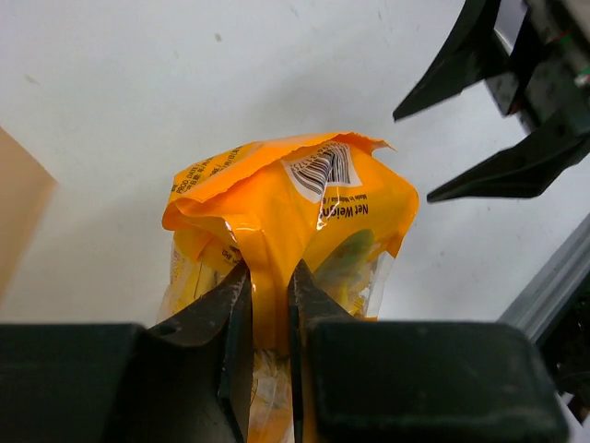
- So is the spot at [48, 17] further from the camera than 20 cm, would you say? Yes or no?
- yes
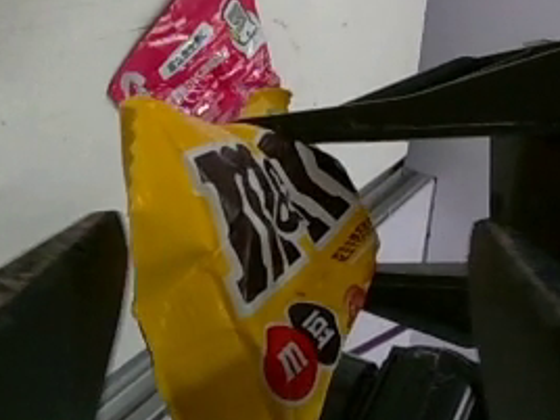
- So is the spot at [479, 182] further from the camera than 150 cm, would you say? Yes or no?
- no
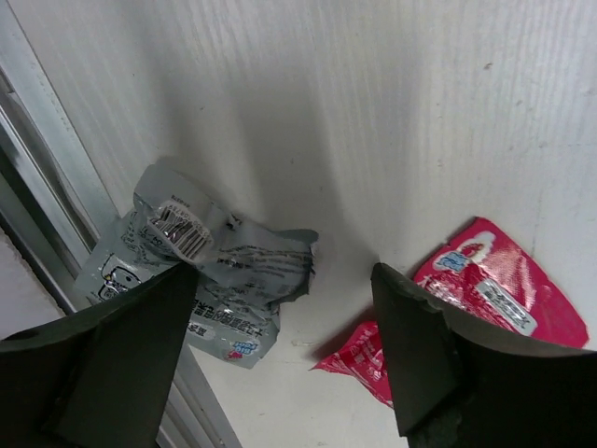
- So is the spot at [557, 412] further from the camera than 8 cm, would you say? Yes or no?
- no
